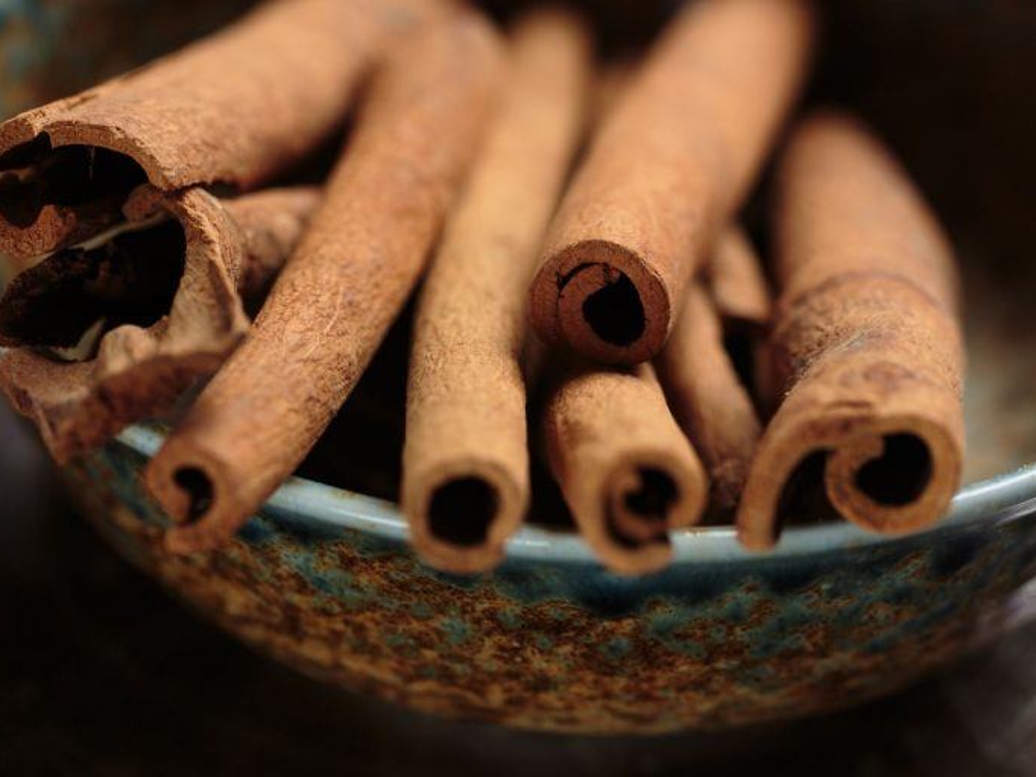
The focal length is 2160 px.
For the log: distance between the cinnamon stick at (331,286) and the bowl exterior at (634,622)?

approximately 4.5 cm

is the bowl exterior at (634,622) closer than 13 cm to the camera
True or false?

false

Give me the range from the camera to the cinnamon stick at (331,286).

approximately 21.4 cm

